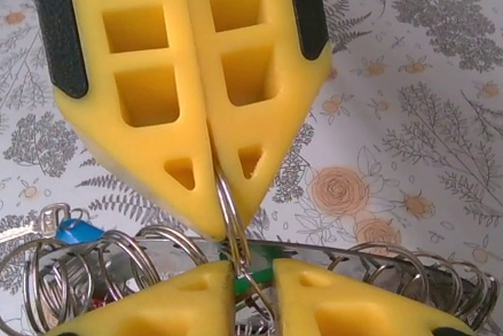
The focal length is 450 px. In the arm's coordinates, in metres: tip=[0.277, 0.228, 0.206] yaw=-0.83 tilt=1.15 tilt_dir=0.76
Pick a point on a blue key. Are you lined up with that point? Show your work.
Blue key: pixel (76, 231)
Where the gripper would land, going straight down: (254, 280)
Error right in the image ≈ -0.127 m
Error up in the image ≈ 0.104 m
Image right, in the arm's axes = (cos(yaw), sin(yaw)) = (cos(-0.83), sin(-0.83)) = (0.675, -0.738)
Image up, in the arm's axes = (-sin(yaw), cos(yaw)) = (0.738, 0.675)
Move = error right × image right + error up × image up = -0.127 × (0.675, -0.738) + 0.104 × (0.738, 0.675) = (-0.009, 0.164) m
Goal = tip + move = (0.277, 0.228) + (-0.009, 0.164) = (0.268, 0.392) m
Length of the move = √((-0.009)² + 0.164²) = 0.164 m
Lined up (within 0.02 m)? 0.164 ≥ 0.02, so no
